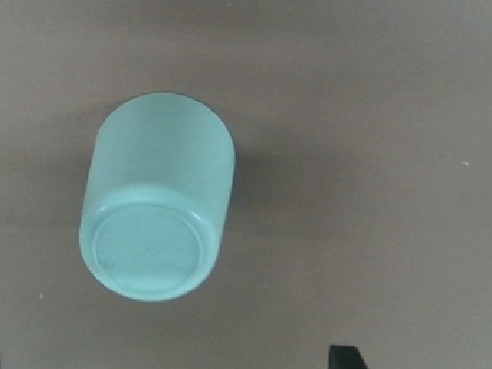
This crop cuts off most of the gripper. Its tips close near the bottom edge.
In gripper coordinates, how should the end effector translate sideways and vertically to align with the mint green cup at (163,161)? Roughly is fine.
You'd move 0.01 meters to the left and 0.05 meters up.
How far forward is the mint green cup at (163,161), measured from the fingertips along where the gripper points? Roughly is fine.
Estimated 0.07 meters.
